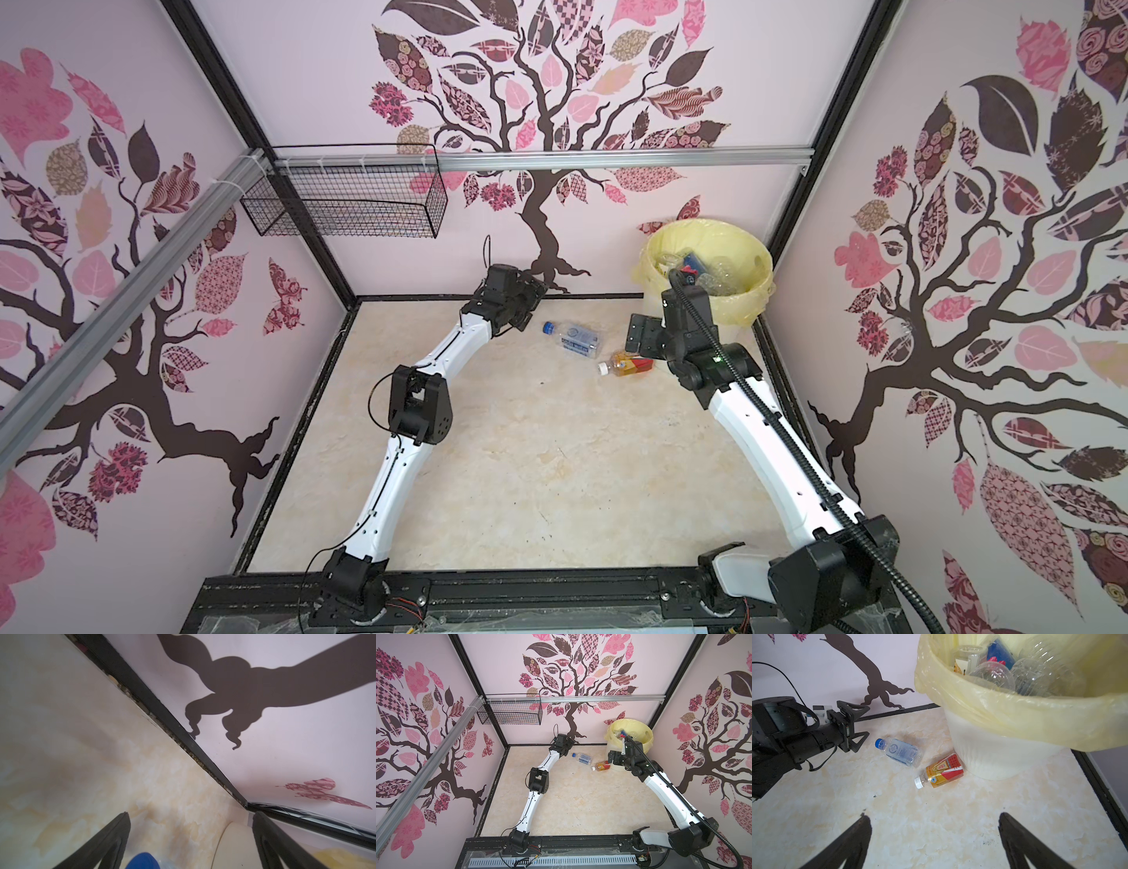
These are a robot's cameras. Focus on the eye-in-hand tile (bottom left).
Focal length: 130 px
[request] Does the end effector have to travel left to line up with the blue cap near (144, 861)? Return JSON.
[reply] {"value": true}
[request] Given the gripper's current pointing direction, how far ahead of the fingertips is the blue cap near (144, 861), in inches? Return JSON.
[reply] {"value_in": 0.2}
